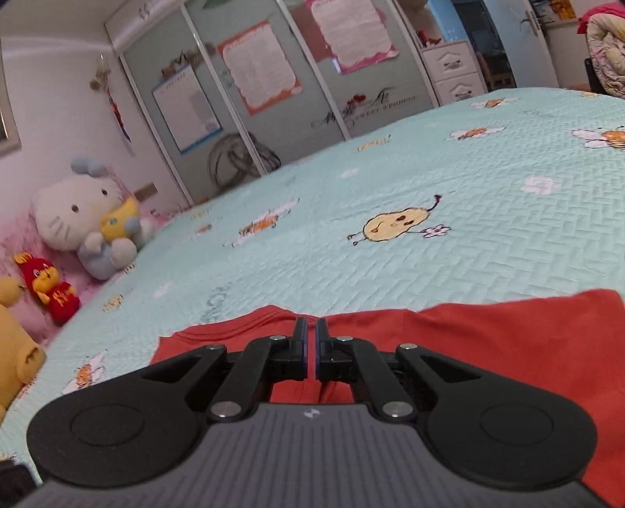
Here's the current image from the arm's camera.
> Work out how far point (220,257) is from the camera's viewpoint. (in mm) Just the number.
558
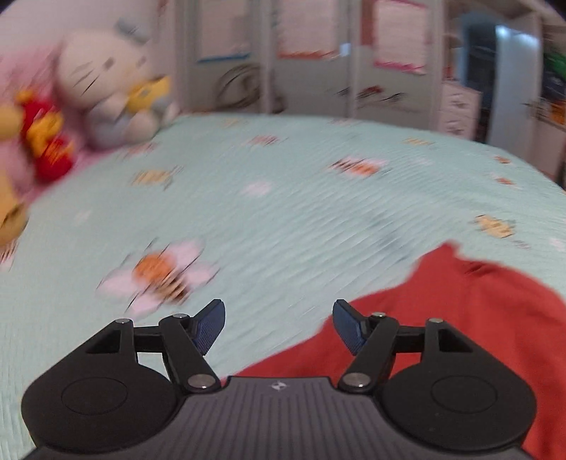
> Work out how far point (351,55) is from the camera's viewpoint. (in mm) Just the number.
1562
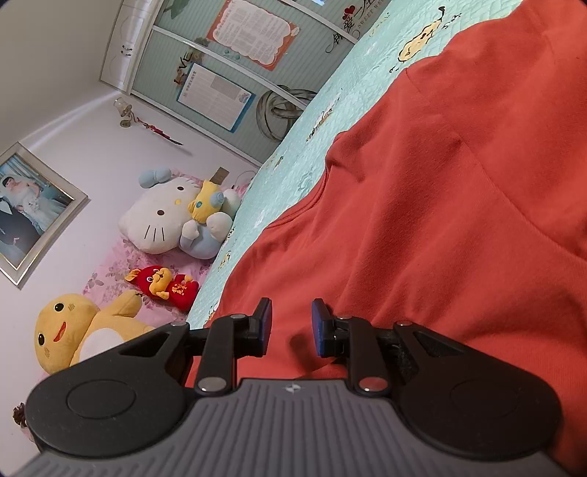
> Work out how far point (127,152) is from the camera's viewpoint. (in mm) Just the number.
1710
